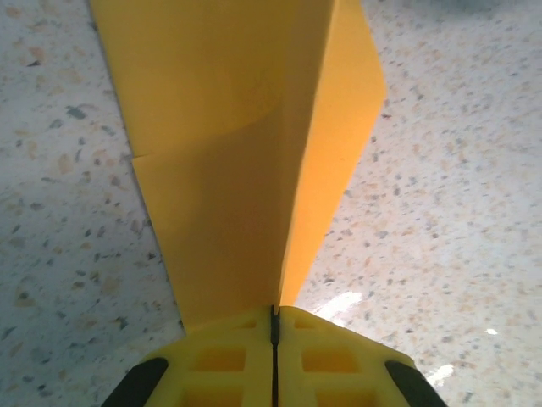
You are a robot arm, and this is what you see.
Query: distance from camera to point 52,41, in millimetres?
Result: 91
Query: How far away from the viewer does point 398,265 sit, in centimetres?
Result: 13.1
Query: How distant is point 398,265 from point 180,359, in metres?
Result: 0.097
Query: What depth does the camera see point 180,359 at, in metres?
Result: 0.063
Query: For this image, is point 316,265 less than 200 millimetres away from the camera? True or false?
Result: True
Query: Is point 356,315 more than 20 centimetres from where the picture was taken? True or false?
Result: False
